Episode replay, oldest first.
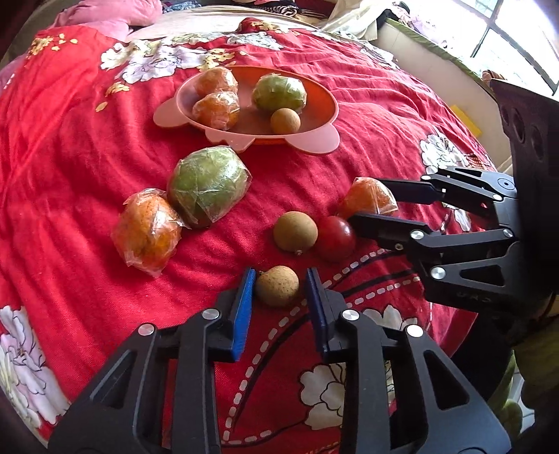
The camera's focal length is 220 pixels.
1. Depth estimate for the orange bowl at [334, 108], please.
I'd say 0.178 m.
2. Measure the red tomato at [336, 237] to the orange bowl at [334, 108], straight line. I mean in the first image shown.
Roughly 0.129 m.
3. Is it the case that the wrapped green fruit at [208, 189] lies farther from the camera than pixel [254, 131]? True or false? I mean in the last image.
False.
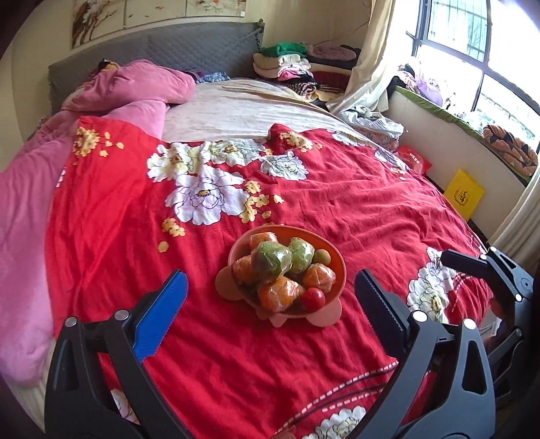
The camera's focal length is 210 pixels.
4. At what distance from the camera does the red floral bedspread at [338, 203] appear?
Depth: 0.370 m.
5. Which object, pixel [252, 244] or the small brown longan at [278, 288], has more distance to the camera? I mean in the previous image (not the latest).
That would be pixel [252, 244].
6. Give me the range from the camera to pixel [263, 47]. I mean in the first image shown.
Depth: 0.283 m.
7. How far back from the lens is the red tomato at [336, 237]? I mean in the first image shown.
Roughly 0.127 m from the viewpoint.
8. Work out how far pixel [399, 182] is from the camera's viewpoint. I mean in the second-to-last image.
It's about 0.144 m away.
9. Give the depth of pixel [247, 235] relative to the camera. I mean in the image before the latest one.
That's 0.132 m.
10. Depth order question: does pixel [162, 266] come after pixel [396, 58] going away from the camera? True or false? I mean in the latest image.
False.
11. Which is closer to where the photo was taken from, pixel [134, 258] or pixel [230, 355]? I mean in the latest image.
Pixel [230, 355] is closest.
